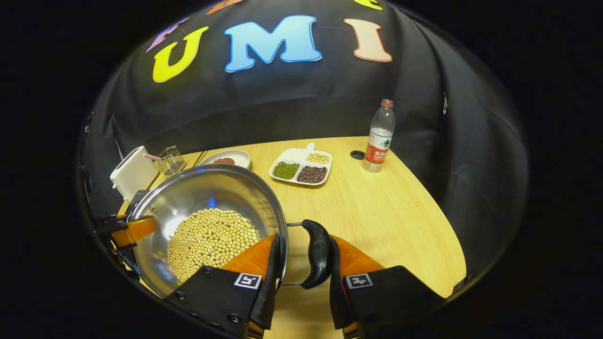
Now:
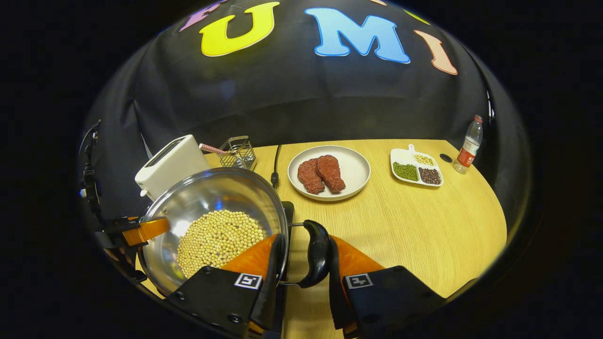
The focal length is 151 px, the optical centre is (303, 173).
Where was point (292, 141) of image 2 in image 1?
[216, 146]
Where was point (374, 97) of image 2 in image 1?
[279, 101]
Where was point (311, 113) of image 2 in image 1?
[226, 122]
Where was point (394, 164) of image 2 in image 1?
[279, 163]
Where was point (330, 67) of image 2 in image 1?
[239, 80]
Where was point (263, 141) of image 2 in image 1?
[196, 147]
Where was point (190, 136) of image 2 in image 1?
[142, 147]
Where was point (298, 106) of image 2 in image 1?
[216, 117]
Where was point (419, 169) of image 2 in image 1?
[303, 168]
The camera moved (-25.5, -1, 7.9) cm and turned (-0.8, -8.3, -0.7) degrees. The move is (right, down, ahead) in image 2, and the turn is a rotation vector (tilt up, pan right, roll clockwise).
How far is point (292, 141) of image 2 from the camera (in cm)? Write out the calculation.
Same point in image 1: (216, 146)
Lens distortion: too large to triangulate
Depth by eye: about 55.4 cm
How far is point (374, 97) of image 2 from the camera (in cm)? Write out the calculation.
Same point in image 1: (279, 101)
Lens distortion: too large to triangulate
Depth by eye: about 41.6 cm
